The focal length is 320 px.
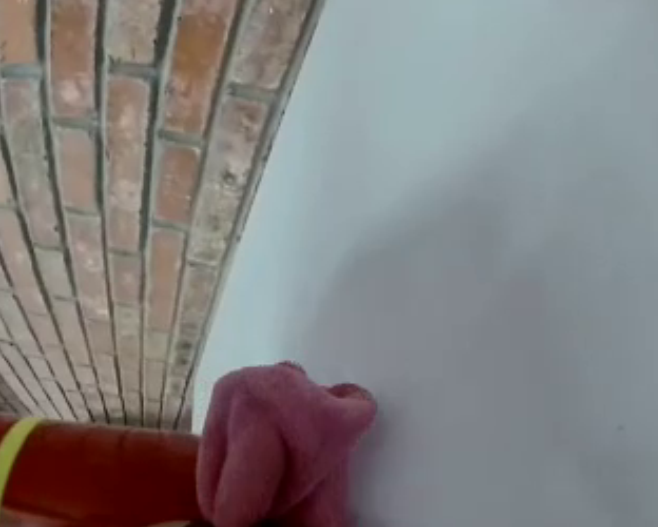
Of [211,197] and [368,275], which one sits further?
[211,197]

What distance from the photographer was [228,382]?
96 millimetres

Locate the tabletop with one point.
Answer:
(602,209)

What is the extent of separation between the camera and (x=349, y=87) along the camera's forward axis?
0.692 feet

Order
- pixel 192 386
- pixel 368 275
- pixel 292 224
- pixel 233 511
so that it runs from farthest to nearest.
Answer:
pixel 192 386, pixel 292 224, pixel 368 275, pixel 233 511

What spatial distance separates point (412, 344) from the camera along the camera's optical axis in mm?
115

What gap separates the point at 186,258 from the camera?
437 mm

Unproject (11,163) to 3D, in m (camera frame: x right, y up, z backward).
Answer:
(-0.351, 0.153, -0.271)

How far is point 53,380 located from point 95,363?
18.4 centimetres

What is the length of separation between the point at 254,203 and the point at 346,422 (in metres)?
0.342

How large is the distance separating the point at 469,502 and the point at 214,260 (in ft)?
1.432

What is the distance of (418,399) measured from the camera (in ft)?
0.340

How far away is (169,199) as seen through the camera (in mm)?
371

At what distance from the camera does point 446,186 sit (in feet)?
0.399

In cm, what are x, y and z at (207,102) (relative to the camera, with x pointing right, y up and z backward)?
(-11.1, 17.0, -31.3)

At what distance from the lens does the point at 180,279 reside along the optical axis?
1.511 feet

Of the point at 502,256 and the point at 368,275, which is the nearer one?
the point at 502,256

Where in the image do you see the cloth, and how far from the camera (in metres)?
[281, 441], 0.089 metres

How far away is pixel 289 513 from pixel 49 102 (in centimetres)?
41.2
